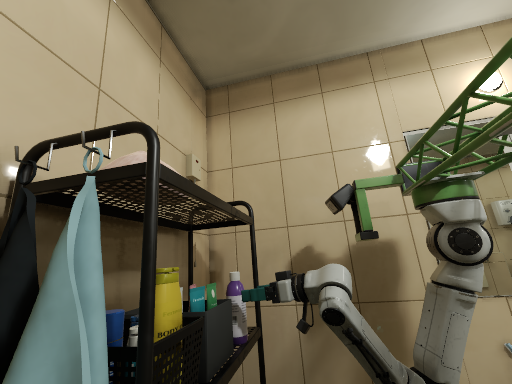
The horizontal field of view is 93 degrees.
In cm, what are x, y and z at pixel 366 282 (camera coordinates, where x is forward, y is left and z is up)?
(98.0, -44.7, -36.6)

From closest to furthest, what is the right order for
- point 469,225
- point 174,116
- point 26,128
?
point 26,128 < point 469,225 < point 174,116

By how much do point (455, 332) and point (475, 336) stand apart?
48.0cm

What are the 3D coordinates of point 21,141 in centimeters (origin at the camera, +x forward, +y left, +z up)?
(44.3, 42.9, 9.2)

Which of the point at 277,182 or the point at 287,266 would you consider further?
the point at 277,182

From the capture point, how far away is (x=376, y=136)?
1117mm

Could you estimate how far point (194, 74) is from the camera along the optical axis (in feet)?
4.217

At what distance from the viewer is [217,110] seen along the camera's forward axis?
4.459ft

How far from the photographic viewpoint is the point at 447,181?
600 millimetres

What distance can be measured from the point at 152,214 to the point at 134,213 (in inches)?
14.77

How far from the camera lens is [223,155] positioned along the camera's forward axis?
1.278 meters

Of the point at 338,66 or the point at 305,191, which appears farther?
the point at 338,66

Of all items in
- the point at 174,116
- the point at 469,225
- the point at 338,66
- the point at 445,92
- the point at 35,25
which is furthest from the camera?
the point at 338,66

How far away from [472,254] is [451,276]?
0.227 ft

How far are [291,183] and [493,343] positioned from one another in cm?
92.4

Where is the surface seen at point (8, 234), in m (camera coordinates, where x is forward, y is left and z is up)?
(0.329, 0.337, -0.058)

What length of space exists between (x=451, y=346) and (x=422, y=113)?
94.3cm

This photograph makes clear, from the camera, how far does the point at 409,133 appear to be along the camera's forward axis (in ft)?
3.595

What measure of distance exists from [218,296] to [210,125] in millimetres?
883

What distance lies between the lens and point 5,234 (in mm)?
329

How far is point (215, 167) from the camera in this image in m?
1.272

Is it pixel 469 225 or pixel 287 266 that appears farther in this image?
pixel 287 266

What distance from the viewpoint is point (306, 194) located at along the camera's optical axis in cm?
112.5
